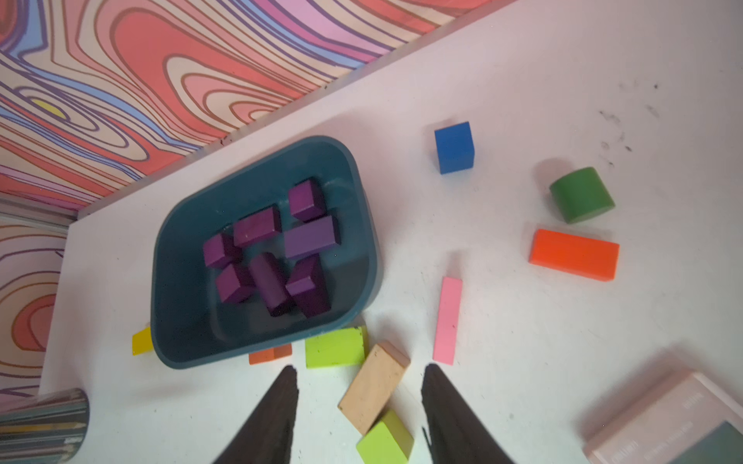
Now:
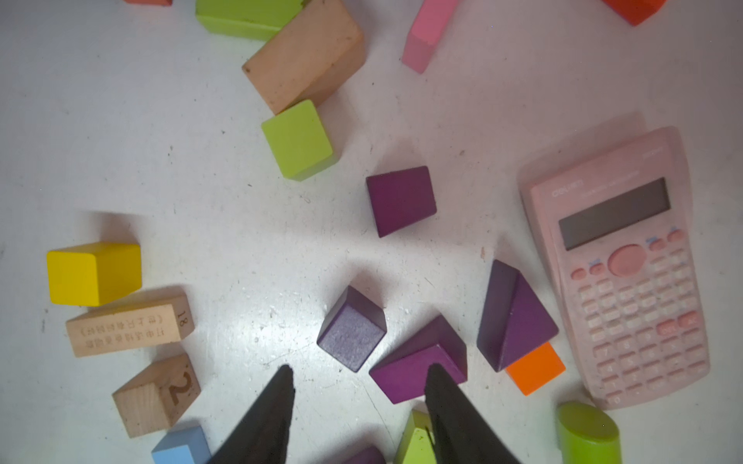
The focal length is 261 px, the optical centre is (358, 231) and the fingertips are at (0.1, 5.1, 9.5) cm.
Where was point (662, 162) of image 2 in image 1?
[711, 410]
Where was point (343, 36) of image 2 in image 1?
[392, 373]
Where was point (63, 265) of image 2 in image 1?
out of view
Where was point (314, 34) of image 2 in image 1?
[375, 376]
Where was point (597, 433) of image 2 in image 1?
out of view
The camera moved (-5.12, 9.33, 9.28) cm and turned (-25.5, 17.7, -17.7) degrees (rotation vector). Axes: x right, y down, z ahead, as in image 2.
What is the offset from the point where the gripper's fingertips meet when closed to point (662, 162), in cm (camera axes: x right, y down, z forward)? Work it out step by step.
In image 1: (711, 410)
Lens distortion: small
Without the rotation = (711, 410) rotated by (25.5, -17.7, 17.7) degrees = (483, 301)
Parallax in x = 483 - 662 = -179 px
Pixels from centre = 483 - 358 = 125 px
Depth = (focal length * move right - pixels from centre * move ahead) / parallax = (261 * (-5.12) - 125 * 9.28) / (-179) = (-1336.32 - 1160) / (-179) = -2496.32 / (-179) = 13.9 cm
Right of the camera ≈ 16.3 cm
Down from the camera ≈ -3.5 cm
From the fingertips = (right, down, depth) - fingertips = (16.3, -3.5, 13.9) - (0.1, 5.1, 9.5) = (16.2, -8.6, 4.4) cm
Between the fingers? no
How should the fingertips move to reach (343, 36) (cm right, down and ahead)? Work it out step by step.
In image 1: (392, 373)
Lens distortion: small, but non-square pixels can throw off triangulation
Depth by eye ≈ 13.3 cm
Right of the camera ≈ -0.8 cm
Down from the camera ≈ -9.3 cm
From the fingertips = (right, down, depth) - fingertips = (-0.8, -9.3, 13.3) - (0.1, 5.1, 9.5) = (-0.9, -14.4, 3.8) cm
Between the fingers? no
